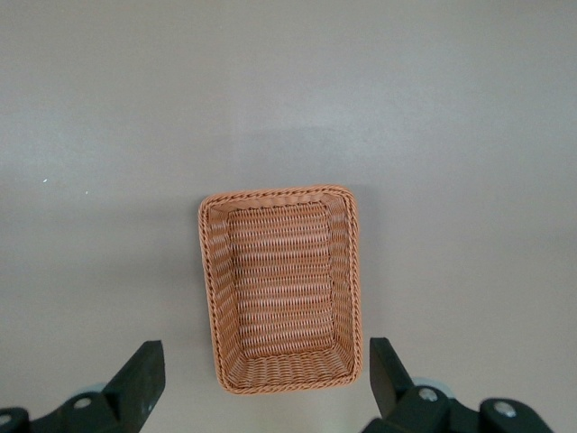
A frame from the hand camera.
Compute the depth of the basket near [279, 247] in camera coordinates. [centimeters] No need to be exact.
60 cm

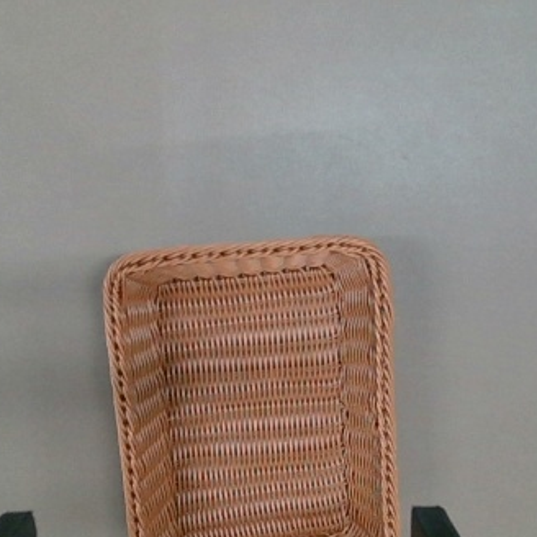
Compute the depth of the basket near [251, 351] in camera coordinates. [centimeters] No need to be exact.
60 cm

